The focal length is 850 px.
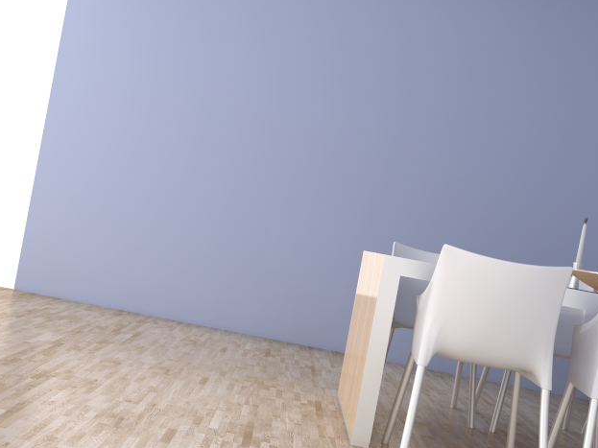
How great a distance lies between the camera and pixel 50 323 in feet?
15.3

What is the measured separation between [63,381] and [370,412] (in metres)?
1.19

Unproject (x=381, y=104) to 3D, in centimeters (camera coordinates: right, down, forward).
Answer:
(57, -83, 592)

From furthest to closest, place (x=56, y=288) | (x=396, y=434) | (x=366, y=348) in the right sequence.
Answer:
1. (x=56, y=288)
2. (x=396, y=434)
3. (x=366, y=348)

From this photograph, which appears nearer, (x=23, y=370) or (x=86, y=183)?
(x=23, y=370)

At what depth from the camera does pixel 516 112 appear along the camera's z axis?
19.4 ft

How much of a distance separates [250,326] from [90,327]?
4.55ft

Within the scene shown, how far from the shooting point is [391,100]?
593 centimetres

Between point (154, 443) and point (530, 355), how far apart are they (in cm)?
131

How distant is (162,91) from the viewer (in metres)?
5.92

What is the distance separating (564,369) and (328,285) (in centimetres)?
168

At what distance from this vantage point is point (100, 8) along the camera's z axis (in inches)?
233

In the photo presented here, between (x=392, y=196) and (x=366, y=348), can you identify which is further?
(x=392, y=196)

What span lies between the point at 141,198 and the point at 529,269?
11.7 feet

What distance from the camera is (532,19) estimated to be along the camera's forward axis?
5937 mm

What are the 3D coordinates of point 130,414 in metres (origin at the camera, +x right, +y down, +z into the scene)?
(-0.60, 0.67, 2.97)

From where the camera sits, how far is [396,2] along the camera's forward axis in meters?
5.94

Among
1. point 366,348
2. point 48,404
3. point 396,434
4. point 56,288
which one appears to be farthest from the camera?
point 56,288

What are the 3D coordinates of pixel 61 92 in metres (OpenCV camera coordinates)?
(-1.68, -0.93, 5.92)

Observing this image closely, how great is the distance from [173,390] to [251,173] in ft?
8.61

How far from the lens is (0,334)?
13.2 feet

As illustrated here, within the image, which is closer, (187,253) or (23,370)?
(23,370)

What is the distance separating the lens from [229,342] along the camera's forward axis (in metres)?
5.29
